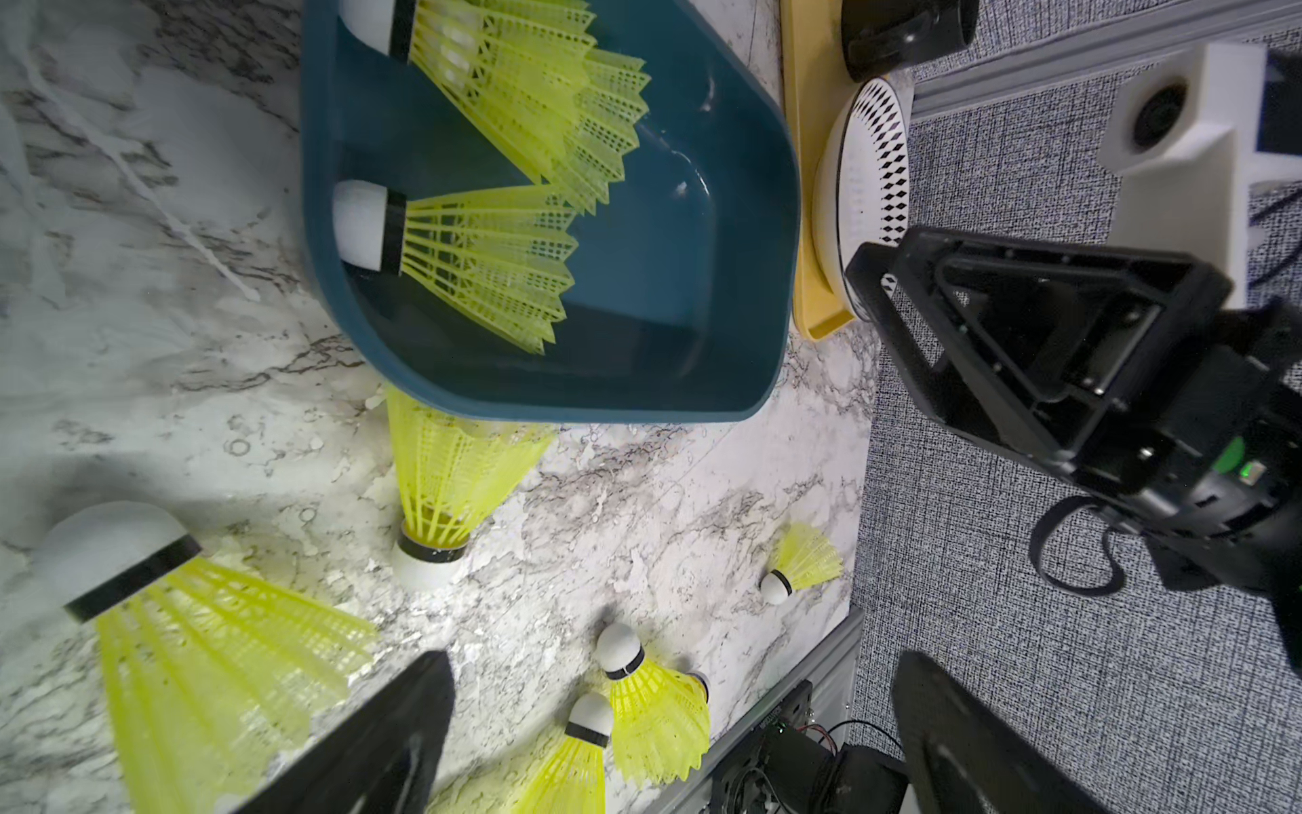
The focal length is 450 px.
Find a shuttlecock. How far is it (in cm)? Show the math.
Pixel: (228, 656)
Endpoints: (170, 515), (271, 759)
Span in the image = √((271 − 170)² + (759 − 515)²) = 264 px
Physical span ≈ 7.0 cm
Distance = focal length × physical span ÷ span in the image = 450 × 7.0 ÷ 264 = 11.9 cm
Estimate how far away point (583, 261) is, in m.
0.237
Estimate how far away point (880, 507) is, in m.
0.704
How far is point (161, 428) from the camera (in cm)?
13.6
